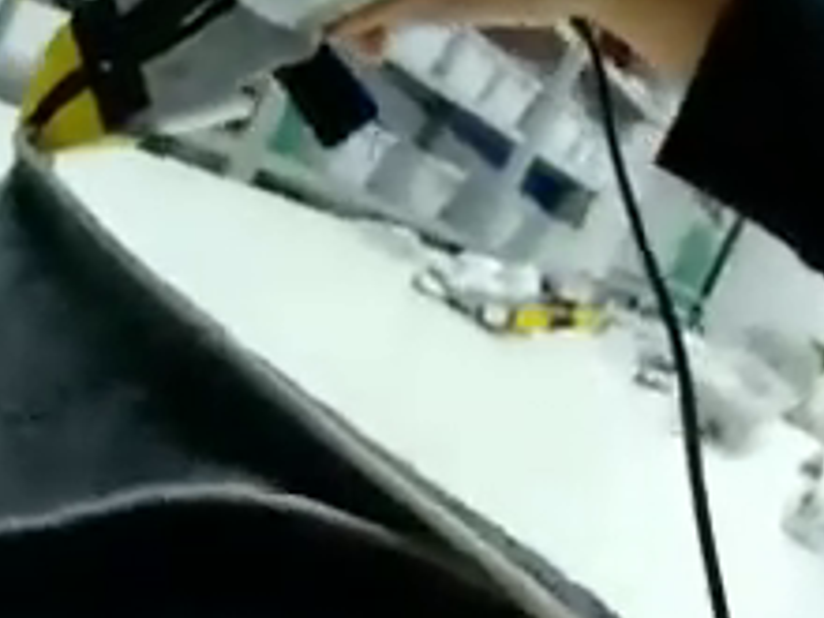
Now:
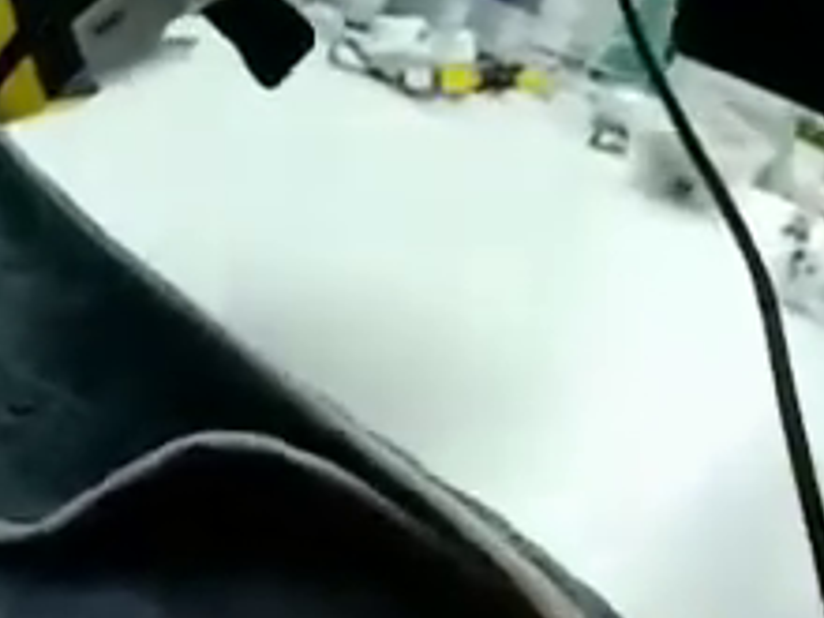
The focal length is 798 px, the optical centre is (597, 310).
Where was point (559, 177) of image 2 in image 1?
[606, 405]
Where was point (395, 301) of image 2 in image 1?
[517, 524]
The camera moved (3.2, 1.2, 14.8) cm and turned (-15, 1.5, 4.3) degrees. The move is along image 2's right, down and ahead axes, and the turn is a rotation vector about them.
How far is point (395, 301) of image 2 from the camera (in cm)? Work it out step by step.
Same point in image 1: (517, 524)
Lens distortion: small
Corrected for the turn = (517, 524) rotated by (15, -1.5, -4.3) degrees = (507, 317)
Shift in x = 507 - 395 = 112 px
Pixels from centre = 507 - 597 = -90 px
Depth = (focal length * move right - pixels from centre * move ahead) / shift = (798 * 3.2 - (-90) * 14.8) / 112 = (2553.6 - (-1332)) / 112 = 3885.6 / 112 = 34.7 cm
